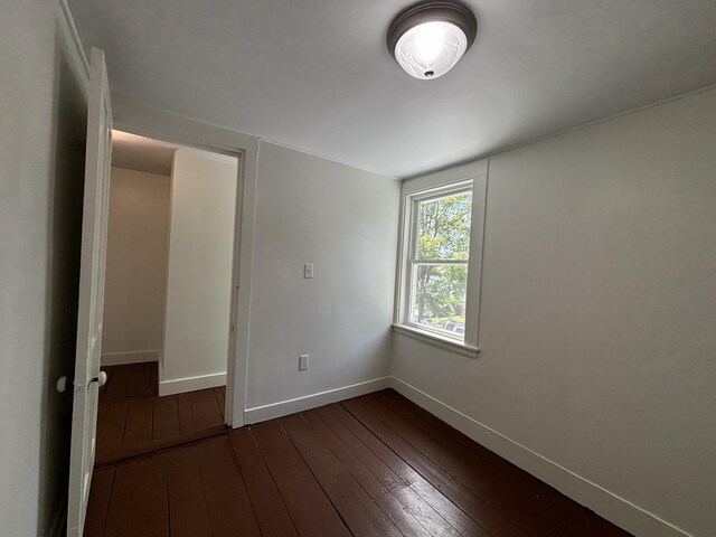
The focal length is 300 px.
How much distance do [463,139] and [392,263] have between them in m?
1.39

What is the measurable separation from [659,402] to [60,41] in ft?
9.75

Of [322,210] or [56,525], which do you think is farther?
[322,210]

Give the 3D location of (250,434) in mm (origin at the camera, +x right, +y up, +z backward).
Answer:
(-789, -1214, -2193)

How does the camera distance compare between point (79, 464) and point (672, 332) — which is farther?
point (672, 332)

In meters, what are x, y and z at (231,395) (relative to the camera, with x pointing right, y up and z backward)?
(-0.95, -0.95, -2.24)

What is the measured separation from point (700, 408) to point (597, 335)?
47 centimetres

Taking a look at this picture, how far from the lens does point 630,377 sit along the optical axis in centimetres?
157

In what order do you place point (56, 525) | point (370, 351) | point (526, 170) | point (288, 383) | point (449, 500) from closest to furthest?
1. point (56, 525)
2. point (449, 500)
3. point (526, 170)
4. point (288, 383)
5. point (370, 351)

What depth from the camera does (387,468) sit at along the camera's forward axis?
6.28ft

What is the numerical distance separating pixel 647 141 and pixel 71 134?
9.05ft

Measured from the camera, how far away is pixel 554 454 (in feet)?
6.02

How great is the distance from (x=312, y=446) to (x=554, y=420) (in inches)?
61.9

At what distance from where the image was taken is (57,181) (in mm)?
1145

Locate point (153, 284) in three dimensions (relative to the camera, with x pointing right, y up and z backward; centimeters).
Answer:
(-246, -20, -362)

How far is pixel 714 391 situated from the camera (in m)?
1.33

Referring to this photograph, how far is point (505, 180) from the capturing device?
2.18 m

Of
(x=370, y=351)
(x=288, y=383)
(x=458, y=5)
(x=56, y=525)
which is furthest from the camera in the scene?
(x=370, y=351)

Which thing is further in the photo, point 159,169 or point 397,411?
point 159,169

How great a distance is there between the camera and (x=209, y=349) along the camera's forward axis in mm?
2920

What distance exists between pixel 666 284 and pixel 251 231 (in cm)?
246

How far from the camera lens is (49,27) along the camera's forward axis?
966mm

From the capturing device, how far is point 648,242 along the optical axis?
153cm
